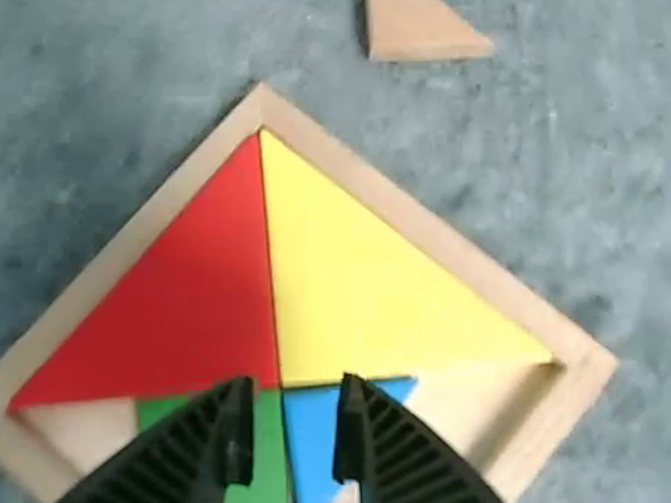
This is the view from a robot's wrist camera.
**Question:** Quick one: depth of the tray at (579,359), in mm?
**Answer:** Somewhere near 172 millimetres.

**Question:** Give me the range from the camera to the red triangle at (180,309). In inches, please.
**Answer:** Looks like 6.6 inches.

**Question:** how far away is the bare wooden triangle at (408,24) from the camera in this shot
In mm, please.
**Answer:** About 190 millimetres.

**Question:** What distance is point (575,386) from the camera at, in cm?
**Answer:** That's 17.1 centimetres.

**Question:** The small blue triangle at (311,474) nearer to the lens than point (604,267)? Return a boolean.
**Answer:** true

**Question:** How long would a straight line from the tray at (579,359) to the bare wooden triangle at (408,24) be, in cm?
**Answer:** Close to 10.1 centimetres.

